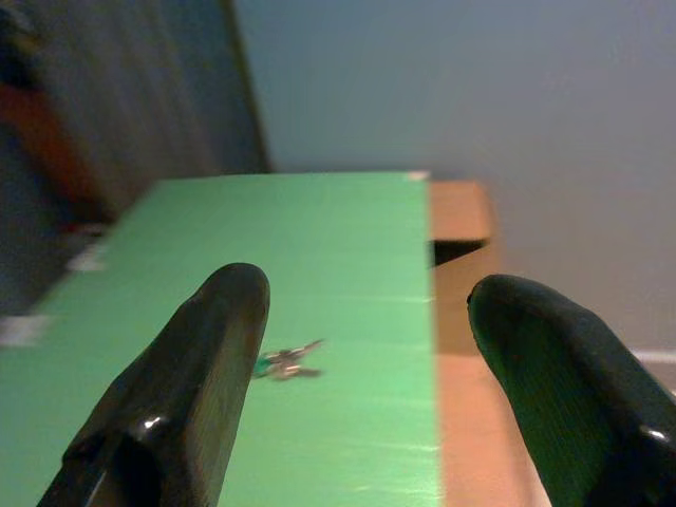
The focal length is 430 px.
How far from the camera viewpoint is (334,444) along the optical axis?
0.323 meters

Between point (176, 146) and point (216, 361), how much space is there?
91.4 cm

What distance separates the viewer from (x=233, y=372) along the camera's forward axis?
0.077 meters

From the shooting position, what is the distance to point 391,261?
0.495m

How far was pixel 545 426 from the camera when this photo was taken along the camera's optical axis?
0.237 feet

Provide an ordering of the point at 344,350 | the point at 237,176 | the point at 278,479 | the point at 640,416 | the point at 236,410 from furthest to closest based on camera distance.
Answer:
the point at 237,176 > the point at 344,350 > the point at 278,479 > the point at 236,410 > the point at 640,416

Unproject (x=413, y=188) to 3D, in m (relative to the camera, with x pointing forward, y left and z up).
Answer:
(0.633, -0.106, 0.096)

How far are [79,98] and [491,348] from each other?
3.308ft

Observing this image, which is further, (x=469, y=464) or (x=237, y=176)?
(x=237, y=176)

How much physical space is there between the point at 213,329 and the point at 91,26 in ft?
3.120

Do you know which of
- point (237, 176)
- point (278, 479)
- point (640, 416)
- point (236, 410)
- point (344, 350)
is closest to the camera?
point (640, 416)

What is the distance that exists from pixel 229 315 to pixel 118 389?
0.068 ft

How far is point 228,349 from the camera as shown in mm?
72

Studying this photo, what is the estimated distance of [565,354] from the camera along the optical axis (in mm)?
67

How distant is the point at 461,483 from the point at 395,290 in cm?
19.8

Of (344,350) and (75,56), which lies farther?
(75,56)

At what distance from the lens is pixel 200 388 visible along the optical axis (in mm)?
61

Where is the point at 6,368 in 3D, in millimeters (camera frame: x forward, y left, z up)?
(423, 330, -112)

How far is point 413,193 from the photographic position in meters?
0.622

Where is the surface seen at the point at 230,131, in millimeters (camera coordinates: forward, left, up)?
(855, 220, 244)

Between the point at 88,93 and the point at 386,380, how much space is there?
848 millimetres

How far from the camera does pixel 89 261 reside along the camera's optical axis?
55.7 cm

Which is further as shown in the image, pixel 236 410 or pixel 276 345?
pixel 276 345
